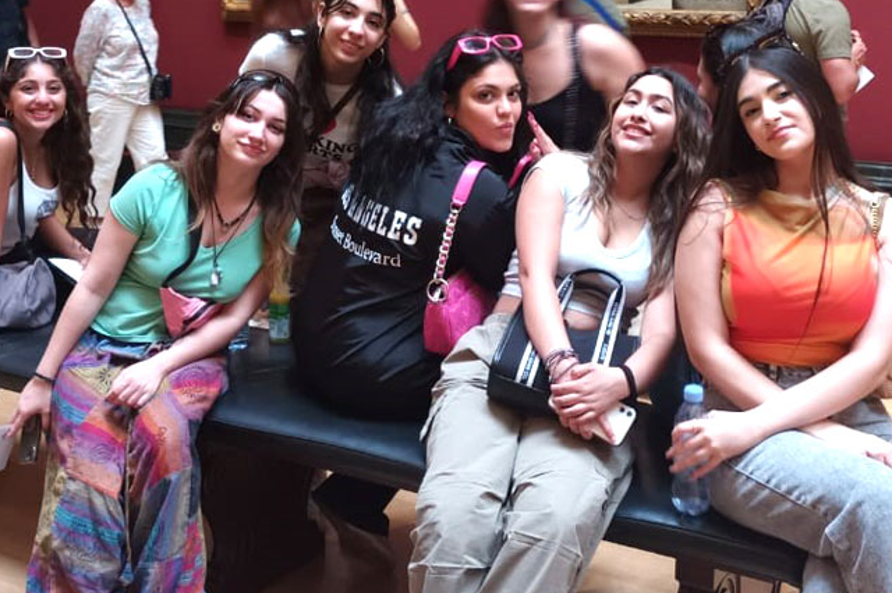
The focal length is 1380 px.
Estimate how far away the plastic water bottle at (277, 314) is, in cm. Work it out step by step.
Endpoints: (282, 285), (280, 342)
Actual size ~ 17.8 cm
Size in the image = sqrt((282 - 280)**2 + (342 - 285)**2) = 57 px
Depth = focal length * actual size / size in the image = 1380 * 17.8 / 57 = 430.9 cm
